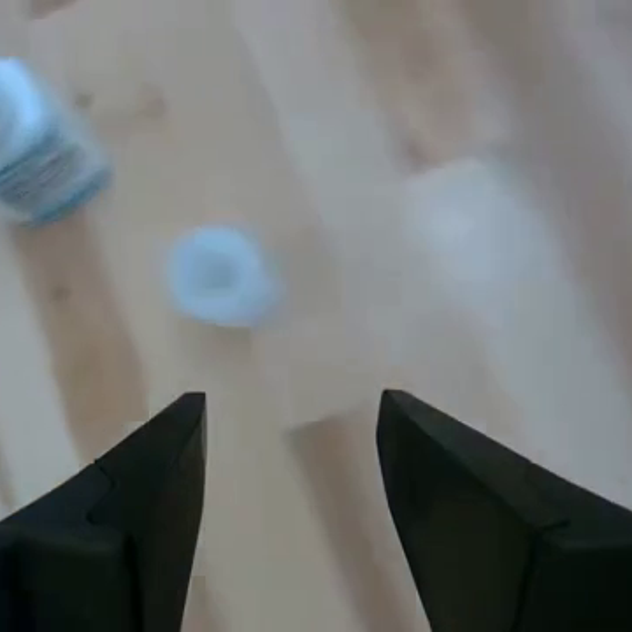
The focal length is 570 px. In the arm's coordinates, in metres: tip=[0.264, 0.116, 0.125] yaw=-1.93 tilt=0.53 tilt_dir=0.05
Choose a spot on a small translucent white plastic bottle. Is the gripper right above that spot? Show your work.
Small translucent white plastic bottle: at (6, 146)
Where the gripper would land: (338, 403)
Offset right in the picture ≈ -0.113 m
Offset up in the picture ≈ 0.093 m
Picture right, in the arm's axes = (cos(yaw), sin(yaw)) = (cos(-1.93), sin(-1.93)) = (-0.352, -0.936)
Picture up, in the arm's axes = (-sin(yaw), cos(yaw)) = (0.936, -0.352)
Move = offset right × picture right + offset up × picture up = -0.113 × (-0.352, -0.936) + 0.093 × (0.936, -0.352) = (0.127, 0.073) m
New position = tip + move = (0.264, 0.116) + (0.127, 0.073) = (0.391, 0.189) m
Length of the move = √(0.127² + 0.073²) = 0.146 m
Lined up (within 0.02 m)? 0.146 ≥ 0.02, so no
